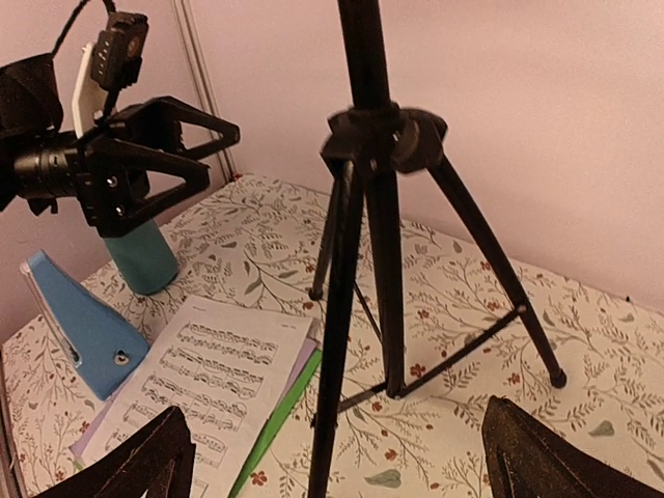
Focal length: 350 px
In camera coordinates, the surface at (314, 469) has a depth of 19.7 cm.
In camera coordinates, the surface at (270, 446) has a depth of 31.4 cm.
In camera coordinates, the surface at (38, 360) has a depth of 43.6 cm.
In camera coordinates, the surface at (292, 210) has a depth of 66.4 cm.
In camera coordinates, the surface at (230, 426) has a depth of 33.3 cm.
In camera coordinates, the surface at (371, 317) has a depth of 41.8 cm.
